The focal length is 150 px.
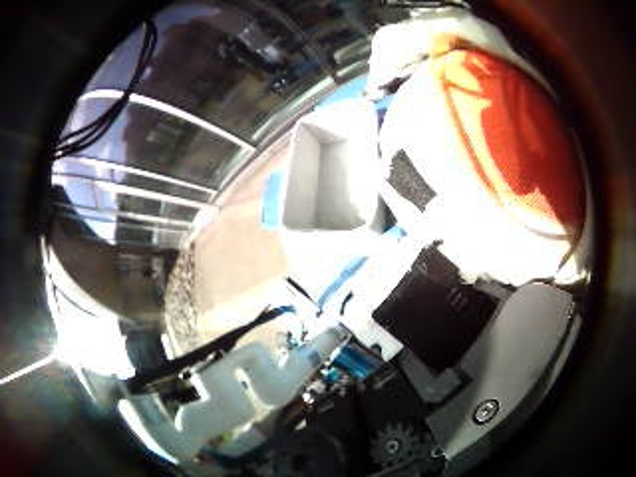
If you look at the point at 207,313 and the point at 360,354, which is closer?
the point at 360,354

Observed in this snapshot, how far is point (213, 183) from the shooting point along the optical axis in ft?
6.95

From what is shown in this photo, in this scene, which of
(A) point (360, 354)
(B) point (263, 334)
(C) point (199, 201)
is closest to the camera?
(A) point (360, 354)

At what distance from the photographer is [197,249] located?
3.02 m

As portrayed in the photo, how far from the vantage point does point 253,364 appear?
26.5 centimetres

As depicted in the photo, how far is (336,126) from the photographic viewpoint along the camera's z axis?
1.264ft

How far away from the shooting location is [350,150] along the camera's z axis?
0.44 meters

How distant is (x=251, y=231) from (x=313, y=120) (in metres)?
1.78

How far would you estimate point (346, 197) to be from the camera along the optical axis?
17.52 inches

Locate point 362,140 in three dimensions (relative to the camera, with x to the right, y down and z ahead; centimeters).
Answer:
(14.3, -30.0, 42.0)

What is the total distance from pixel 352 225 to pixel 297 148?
0.28m

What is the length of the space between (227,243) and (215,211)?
0.86 m

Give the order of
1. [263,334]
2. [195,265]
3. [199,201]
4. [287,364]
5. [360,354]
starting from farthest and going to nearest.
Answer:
1. [195,265]
2. [199,201]
3. [263,334]
4. [360,354]
5. [287,364]

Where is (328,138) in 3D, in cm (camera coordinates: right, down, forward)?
(3.8, -32.3, 45.1)

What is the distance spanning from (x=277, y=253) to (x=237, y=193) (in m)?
1.36

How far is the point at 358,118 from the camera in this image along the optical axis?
0.33 metres

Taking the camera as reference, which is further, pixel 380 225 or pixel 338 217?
pixel 338 217

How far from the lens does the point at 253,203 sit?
1.95 metres

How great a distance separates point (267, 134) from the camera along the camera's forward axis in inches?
60.61

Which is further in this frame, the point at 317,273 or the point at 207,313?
the point at 207,313

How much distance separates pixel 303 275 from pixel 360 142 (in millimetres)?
488

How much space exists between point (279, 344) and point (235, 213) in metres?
2.08

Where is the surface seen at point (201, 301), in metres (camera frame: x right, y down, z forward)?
(-2.681, 1.539, 2.765)
